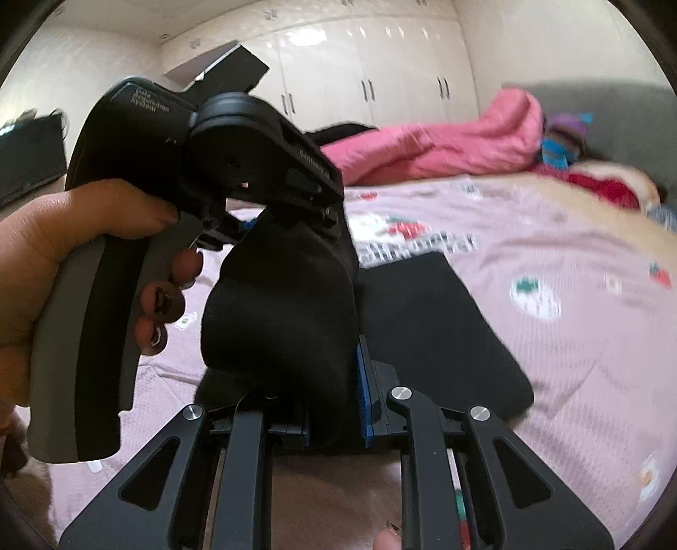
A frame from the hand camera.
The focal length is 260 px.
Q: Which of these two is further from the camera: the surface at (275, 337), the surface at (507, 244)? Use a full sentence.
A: Of the pair the surface at (275, 337) and the surface at (507, 244), the one farther out is the surface at (507, 244).
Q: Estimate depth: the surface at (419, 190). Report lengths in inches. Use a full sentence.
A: The surface at (419, 190) is at a depth of 25.7 inches.
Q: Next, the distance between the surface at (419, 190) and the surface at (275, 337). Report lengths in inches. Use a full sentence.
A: The real-world distance between the surface at (419, 190) and the surface at (275, 337) is approximately 26.5 inches.
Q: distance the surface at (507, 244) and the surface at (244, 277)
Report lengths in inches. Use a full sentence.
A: Taking depth into account, the surface at (507, 244) and the surface at (244, 277) are 14.6 inches apart.
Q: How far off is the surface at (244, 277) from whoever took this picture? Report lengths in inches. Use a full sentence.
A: The surface at (244, 277) sits 3.4 inches from the camera.
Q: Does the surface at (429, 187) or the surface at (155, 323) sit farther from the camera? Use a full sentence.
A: Seen from the camera, of the surface at (429, 187) and the surface at (155, 323) the further one is the surface at (429, 187).
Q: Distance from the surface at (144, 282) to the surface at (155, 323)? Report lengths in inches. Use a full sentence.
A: The straight-line distance between the surface at (155, 323) and the surface at (144, 282) is 0.6 inches.
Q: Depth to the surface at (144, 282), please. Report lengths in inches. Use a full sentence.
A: The estimated depth of the surface at (144, 282) from the camera is 3.0 inches.
